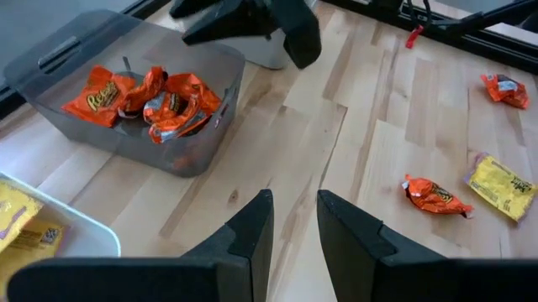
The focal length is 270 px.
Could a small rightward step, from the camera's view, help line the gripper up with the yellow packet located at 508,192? yes
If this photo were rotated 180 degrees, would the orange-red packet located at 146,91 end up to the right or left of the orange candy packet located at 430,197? right
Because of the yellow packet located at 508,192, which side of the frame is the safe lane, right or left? left
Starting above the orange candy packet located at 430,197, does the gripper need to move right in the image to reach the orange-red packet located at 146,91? no
